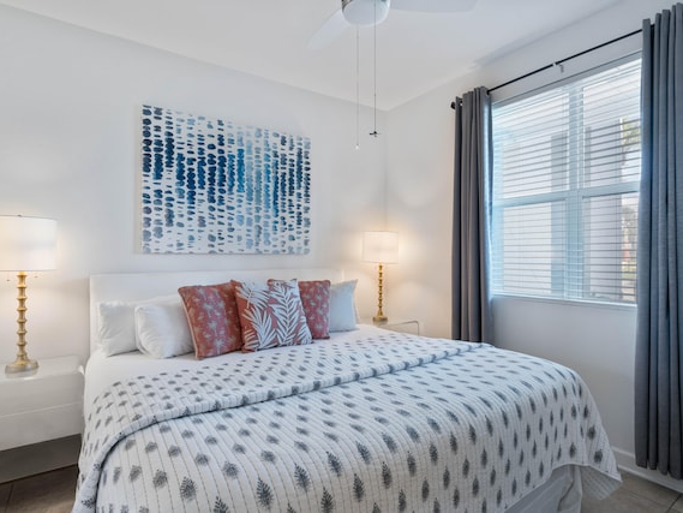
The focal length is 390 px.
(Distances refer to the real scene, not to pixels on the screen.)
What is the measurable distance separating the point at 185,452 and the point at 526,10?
9.38 ft

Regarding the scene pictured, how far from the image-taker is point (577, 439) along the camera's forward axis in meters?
1.70

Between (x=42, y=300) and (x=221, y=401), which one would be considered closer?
(x=221, y=401)

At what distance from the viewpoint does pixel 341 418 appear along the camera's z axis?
1.23m

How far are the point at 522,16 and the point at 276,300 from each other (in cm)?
233

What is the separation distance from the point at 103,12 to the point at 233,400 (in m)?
2.46

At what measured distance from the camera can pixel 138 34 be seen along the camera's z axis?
101 inches

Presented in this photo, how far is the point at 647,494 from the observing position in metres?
2.07

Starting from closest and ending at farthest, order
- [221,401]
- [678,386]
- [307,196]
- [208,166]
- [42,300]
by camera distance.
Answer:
1. [221,401]
2. [678,386]
3. [42,300]
4. [208,166]
5. [307,196]

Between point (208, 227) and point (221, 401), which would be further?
point (208, 227)

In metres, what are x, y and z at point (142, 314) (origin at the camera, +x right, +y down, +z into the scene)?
(-1.12, 0.33, 2.16)

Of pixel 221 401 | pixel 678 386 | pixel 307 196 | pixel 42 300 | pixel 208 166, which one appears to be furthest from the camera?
pixel 307 196

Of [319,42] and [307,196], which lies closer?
[319,42]

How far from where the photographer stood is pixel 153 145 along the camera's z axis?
105 inches

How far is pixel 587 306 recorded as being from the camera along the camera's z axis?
247 centimetres

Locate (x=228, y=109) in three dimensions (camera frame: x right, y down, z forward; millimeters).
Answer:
(-889, -1150, 3024)

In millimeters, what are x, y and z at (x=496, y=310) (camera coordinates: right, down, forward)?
(1182, 414, 3002)

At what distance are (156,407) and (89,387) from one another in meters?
0.84

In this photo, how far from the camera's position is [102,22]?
2.42 m

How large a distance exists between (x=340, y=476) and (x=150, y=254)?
2239 millimetres

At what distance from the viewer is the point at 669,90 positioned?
2.04 metres

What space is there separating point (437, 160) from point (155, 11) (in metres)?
2.36

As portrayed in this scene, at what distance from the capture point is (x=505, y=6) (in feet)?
7.65
